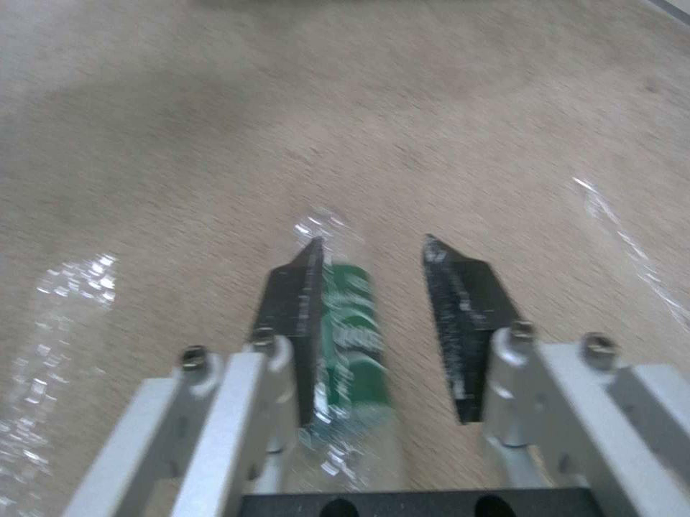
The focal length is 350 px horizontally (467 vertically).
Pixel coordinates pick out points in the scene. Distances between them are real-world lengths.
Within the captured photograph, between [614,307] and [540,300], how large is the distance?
0.192 ft

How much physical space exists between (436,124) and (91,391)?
1.099ft

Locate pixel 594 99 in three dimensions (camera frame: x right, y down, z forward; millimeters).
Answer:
(295, -143, 411)

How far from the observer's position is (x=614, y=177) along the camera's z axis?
13.49 inches

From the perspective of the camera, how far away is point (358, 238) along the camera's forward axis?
0.279m

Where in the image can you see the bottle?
[352,337]

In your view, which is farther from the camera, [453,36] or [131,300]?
[453,36]

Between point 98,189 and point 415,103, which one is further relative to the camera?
point 415,103

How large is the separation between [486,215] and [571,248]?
71 mm

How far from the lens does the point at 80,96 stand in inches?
13.37

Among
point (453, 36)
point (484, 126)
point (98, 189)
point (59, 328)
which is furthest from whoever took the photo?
point (453, 36)

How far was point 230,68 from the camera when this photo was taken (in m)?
0.379

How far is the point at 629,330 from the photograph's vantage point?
256 mm

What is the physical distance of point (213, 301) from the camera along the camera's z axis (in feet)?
0.797

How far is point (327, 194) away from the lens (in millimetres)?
301

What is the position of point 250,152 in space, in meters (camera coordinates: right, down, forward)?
(-0.087, -0.074, 0.320)

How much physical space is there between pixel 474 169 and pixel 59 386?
341mm

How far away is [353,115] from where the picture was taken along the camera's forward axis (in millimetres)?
359
